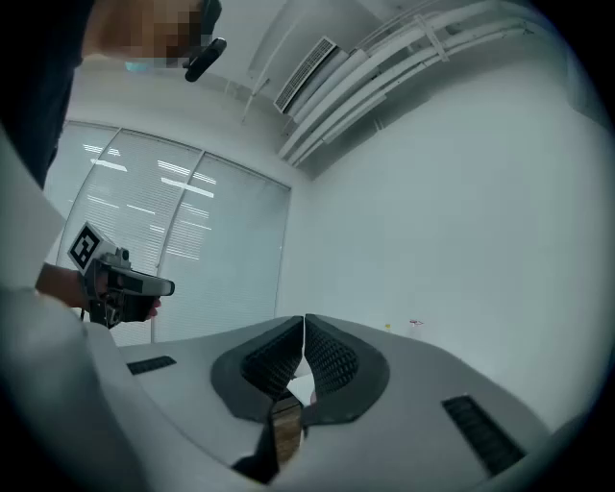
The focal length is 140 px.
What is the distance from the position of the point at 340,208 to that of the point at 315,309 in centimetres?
103.9

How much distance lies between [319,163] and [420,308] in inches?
83.91

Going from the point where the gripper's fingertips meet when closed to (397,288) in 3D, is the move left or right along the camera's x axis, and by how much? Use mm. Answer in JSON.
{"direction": "right", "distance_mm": 568}

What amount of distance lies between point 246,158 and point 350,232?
1.479 meters

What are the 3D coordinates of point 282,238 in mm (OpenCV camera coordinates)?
(-278, -52, 1608)

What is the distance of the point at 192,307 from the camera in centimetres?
97.1

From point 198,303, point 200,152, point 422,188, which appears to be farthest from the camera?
point 200,152

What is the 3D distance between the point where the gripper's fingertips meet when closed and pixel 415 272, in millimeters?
915

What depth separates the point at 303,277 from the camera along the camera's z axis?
162.4 centimetres

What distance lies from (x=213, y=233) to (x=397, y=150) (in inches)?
70.37

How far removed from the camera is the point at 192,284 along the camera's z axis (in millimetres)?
1013

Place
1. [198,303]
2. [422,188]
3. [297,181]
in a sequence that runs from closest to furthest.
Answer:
[422,188]
[198,303]
[297,181]

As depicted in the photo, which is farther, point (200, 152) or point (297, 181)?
point (297, 181)

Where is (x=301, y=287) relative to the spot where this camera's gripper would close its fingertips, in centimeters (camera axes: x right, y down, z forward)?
(-6.7, 44.7, 148.4)

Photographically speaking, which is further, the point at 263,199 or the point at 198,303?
the point at 263,199

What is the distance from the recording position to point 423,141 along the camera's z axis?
0.812m

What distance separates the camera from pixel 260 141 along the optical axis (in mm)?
1698

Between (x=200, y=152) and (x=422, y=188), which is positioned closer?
(x=422, y=188)

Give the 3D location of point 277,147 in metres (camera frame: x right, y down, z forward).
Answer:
(-0.438, -1.375, 1.840)

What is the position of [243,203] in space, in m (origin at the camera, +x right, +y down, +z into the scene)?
(-0.674, -0.422, 1.424)

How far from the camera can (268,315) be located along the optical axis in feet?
4.359

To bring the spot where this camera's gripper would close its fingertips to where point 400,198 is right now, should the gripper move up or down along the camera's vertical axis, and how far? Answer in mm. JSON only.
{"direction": "up", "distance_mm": 380}

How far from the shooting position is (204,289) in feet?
3.478

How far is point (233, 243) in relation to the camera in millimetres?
1288

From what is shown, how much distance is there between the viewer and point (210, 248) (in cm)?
116.4

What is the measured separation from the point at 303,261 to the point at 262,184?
102.2cm

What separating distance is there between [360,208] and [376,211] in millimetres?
172
